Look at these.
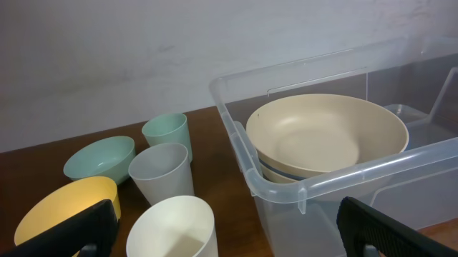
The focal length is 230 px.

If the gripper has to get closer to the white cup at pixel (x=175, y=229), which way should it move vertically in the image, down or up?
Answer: down
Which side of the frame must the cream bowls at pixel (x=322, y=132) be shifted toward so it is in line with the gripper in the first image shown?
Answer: left
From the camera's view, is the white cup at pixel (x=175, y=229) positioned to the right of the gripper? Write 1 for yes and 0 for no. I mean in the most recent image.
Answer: 0
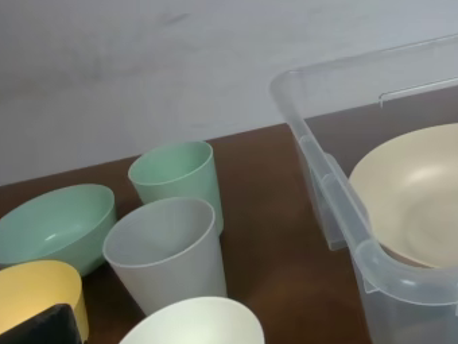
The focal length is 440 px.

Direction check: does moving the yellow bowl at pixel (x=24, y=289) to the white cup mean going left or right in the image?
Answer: right
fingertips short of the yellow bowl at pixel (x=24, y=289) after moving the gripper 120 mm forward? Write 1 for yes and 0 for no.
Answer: 1
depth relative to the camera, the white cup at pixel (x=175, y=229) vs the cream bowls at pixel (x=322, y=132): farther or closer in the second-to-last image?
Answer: closer
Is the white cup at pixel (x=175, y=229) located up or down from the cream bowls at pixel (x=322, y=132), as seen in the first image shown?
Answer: down
